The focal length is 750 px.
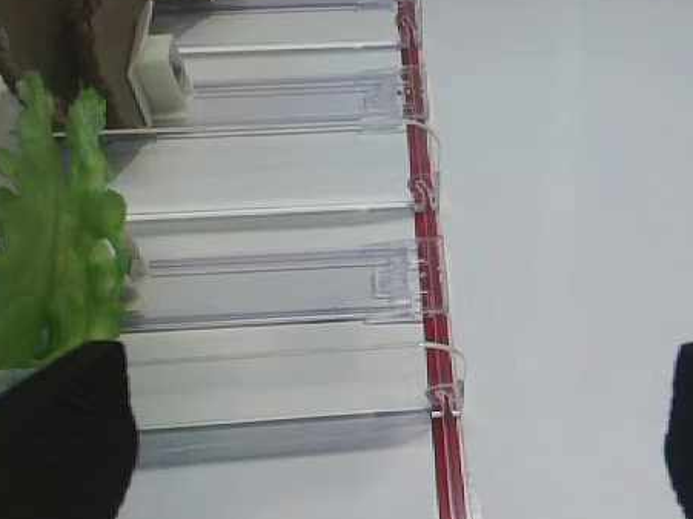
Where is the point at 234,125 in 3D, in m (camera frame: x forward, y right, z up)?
(0.396, -0.058, 0.071)

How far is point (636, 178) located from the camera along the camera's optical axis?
36.0cm

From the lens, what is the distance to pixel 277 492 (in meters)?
0.287

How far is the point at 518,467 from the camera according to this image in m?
0.285

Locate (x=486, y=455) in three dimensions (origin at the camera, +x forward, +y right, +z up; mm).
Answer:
(288, 54, -75)

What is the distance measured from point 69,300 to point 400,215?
153mm

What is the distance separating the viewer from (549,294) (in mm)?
327

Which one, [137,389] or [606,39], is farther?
[606,39]

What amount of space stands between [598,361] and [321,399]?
115 mm

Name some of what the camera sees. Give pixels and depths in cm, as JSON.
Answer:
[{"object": "lettuce", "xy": [49, 240], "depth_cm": 26.1}, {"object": "red strip", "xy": [427, 258], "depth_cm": 34.1}]

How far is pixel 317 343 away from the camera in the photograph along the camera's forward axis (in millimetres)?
320

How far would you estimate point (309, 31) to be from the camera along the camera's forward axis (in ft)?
1.430

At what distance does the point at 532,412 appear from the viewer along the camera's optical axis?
296 mm

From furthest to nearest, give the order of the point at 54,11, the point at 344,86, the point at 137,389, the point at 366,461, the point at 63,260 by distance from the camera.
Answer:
the point at 344,86, the point at 54,11, the point at 137,389, the point at 366,461, the point at 63,260

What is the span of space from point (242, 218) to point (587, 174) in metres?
0.171

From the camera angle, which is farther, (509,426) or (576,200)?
(576,200)

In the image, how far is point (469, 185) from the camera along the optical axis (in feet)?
1.196

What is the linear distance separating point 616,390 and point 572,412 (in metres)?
0.021
